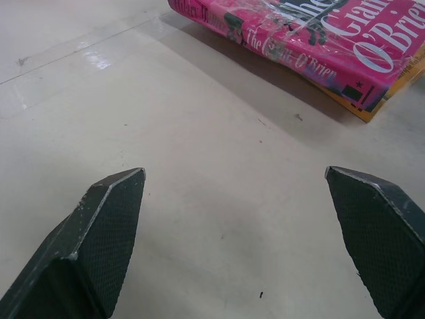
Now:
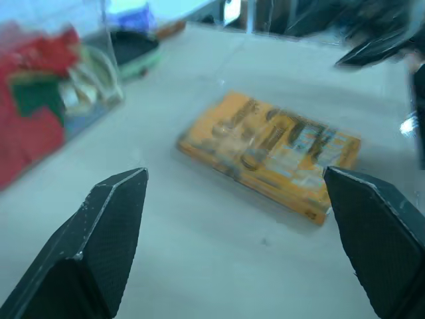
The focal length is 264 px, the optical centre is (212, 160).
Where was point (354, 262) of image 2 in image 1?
on the gripper
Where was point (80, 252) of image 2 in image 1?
on the gripper
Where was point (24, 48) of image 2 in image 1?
out of view
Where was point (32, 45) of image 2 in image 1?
out of view
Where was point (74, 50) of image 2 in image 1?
out of view
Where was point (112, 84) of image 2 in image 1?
out of view
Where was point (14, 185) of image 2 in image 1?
out of view
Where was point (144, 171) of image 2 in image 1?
on the gripper
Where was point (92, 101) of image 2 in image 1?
out of view
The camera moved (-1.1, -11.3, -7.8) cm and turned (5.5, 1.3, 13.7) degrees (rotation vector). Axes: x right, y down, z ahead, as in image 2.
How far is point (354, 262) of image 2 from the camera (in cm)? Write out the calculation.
In image 1: it moves with the camera, so can't triangulate
Estimated depth ≈ 8.0 cm
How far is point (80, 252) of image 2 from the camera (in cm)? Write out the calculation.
In image 1: it moves with the camera, so can't triangulate
Estimated depth ≈ 5.6 cm
